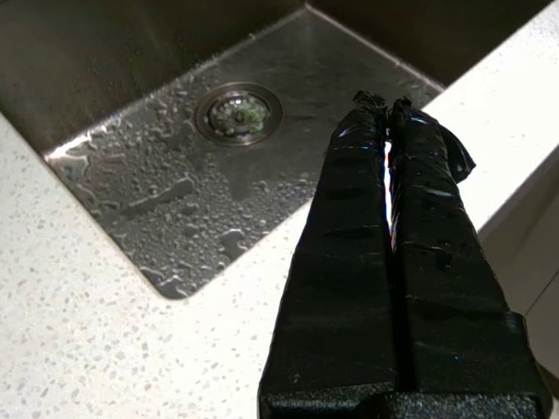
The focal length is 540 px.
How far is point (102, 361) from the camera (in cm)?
29.8
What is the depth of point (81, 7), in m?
0.586
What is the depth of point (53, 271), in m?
0.332
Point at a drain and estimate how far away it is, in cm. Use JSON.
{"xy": [239, 109], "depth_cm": 71.9}
